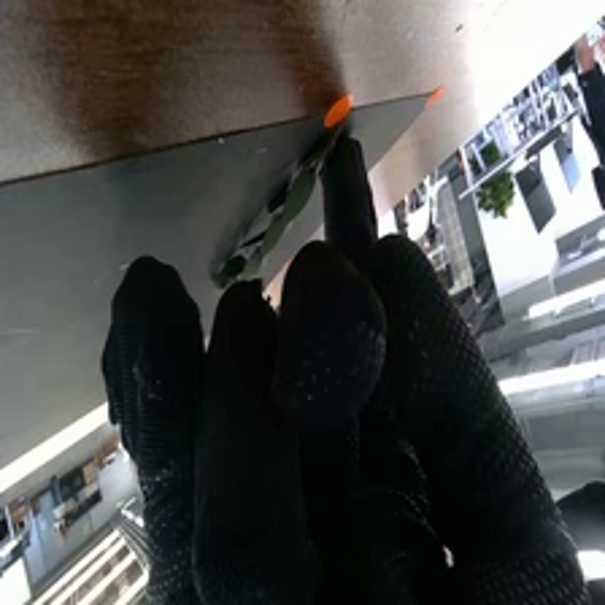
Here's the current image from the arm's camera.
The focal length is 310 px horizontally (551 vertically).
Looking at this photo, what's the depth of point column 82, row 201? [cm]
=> 8.0 cm.
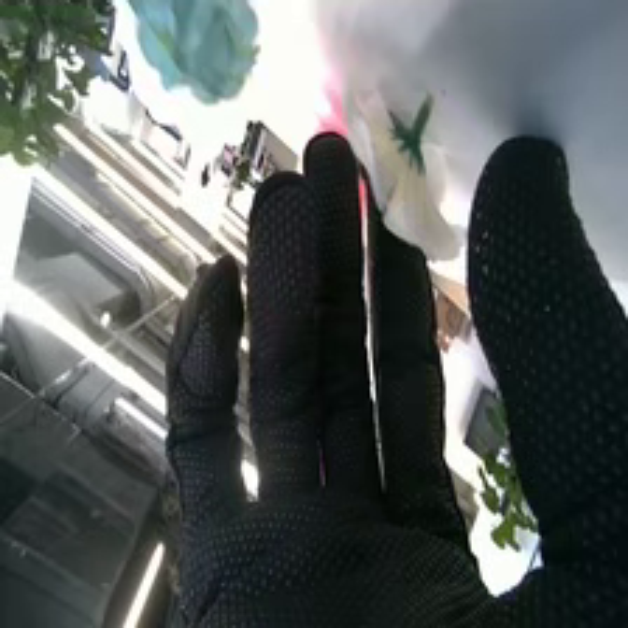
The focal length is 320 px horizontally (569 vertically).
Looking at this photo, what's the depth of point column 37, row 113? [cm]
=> 231.6 cm.
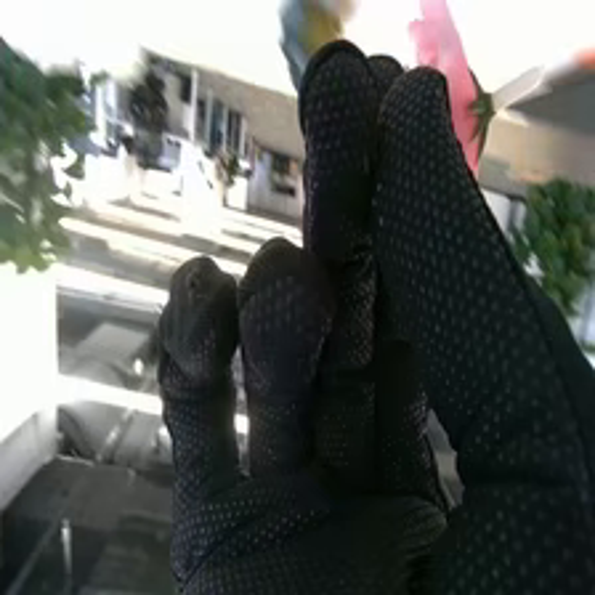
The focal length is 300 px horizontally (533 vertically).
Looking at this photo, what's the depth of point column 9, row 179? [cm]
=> 214.6 cm.
